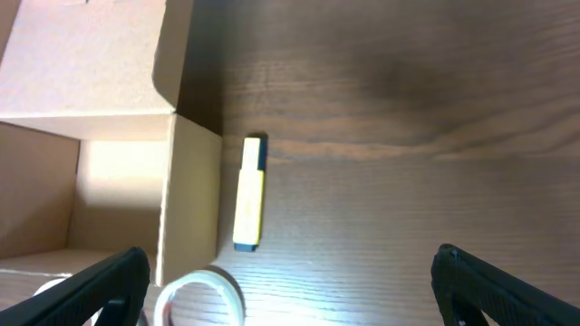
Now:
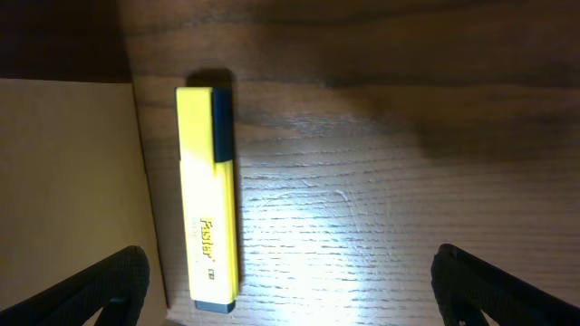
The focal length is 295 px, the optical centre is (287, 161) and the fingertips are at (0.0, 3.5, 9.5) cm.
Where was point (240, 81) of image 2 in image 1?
[270, 139]
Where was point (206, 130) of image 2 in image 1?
[256, 155]
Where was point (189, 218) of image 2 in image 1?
[240, 197]
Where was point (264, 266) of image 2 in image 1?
[273, 230]
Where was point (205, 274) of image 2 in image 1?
[243, 228]
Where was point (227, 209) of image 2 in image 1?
[259, 194]
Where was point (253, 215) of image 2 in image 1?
[270, 200]
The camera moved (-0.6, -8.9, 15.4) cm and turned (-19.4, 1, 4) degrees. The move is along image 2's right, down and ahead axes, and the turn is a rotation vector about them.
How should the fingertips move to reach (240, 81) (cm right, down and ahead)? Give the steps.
Match in image 1: (270, 139)
Lens distortion: small
With the camera's turn undone = (270, 139) rotated by (19.4, -1, -4) degrees = (258, 33)
Disparity in y = 33 - 81 = -48 px
Pixels from centre = 33 - 161 = -128 px
Depth = (focal length * move down - pixels from centre * move ahead) / disparity = (295 * (-8.9) - (-128) * 15.4) / (-48) = (-2625.5 - (-1971.2)) / (-48) = -654.3 / (-48) = 13.6 cm
Right of the camera = (x - centre x) * depth / focal length = (240 - 287) * 13.6 / 295 = -2.2 cm
Down from the camera = (y - centre y) * depth / focal length = (81 - 161) * 13.6 / 295 = -3.7 cm
Offset = (right, down, depth) - fingertips = (-2.2, -3.7, 13.6) - (0.0, 3.5, 9.5) = (-2.2, -7.2, 4.1) cm
Between the fingers? no
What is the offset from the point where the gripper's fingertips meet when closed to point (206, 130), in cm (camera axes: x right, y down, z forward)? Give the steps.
Match in image 1: (256, 155)
Lens distortion: small
With the camera's turn undone = (256, 155) rotated by (19.4, -1, -4) degrees = (244, 53)
Disparity in y = 53 - 130 = -77 px
Pixels from centre = 53 - 161 = -108 px
Depth = (focal length * move down - pixels from centre * move ahead) / disparity = (295 * (-8.9) - (-108) * 15.4) / (-77) = (-2625.5 - (-1663.2)) / (-77) = -962.3 / (-77) = 12.5 cm
Right of the camera = (x - centre x) * depth / focal length = (206 - 287) * 12.5 / 295 = -3.4 cm
Down from the camera = (y - centre y) * depth / focal length = (130 - 161) * 12.5 / 295 = -1.3 cm
Offset = (right, down, depth) - fingertips = (-3.4, -1.3, 12.5) - (0.0, 3.5, 9.5) = (-3.4, -4.8, 3.0) cm
Between the fingers? no
